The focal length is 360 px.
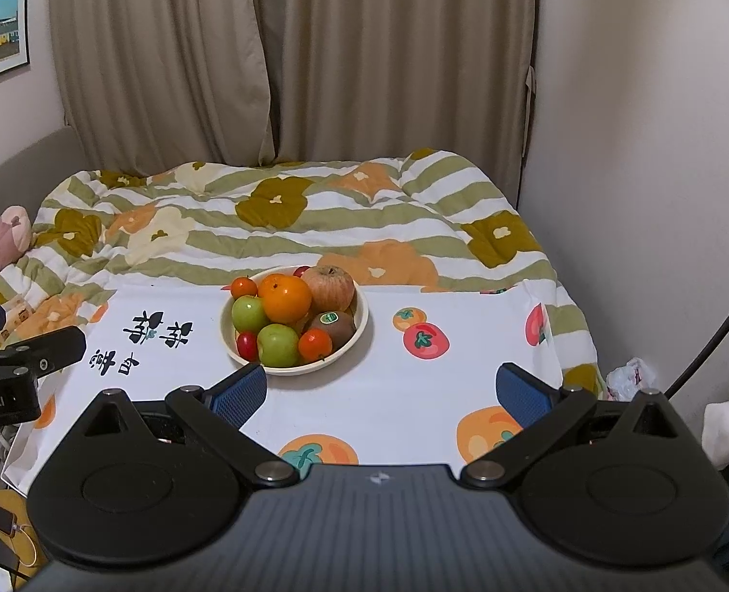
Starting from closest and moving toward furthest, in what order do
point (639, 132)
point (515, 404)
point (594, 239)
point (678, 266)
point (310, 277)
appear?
point (515, 404) < point (310, 277) < point (678, 266) < point (639, 132) < point (594, 239)

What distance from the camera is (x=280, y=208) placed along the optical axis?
1.07 meters

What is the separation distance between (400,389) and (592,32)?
1.13 meters

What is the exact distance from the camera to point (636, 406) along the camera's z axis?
6.9 cm

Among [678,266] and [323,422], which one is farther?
[678,266]

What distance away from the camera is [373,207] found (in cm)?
102.2

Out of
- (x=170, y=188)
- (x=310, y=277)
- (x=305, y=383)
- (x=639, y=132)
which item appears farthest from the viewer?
(x=170, y=188)

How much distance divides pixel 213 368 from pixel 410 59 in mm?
1300

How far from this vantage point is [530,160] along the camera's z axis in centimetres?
129.5

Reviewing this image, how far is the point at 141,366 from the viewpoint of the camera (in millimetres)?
425

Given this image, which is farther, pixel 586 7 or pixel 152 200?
pixel 152 200

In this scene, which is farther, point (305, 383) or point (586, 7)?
point (586, 7)

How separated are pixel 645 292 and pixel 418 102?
3.559 ft

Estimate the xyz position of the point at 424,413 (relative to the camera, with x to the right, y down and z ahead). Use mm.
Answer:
(65, 130, 380)

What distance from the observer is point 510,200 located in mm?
1477

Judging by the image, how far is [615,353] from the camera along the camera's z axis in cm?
81.4

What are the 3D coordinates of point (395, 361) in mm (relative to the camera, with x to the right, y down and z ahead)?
(38, 81, 438)

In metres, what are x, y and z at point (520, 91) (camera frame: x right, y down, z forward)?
(0.611, -0.802, 1.152)

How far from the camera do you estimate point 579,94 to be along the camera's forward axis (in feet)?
2.81

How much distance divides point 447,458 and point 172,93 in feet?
5.17

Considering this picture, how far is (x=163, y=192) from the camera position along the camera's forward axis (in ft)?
4.20

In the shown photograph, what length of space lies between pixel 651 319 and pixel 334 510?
92.5 centimetres

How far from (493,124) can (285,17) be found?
94.4 centimetres
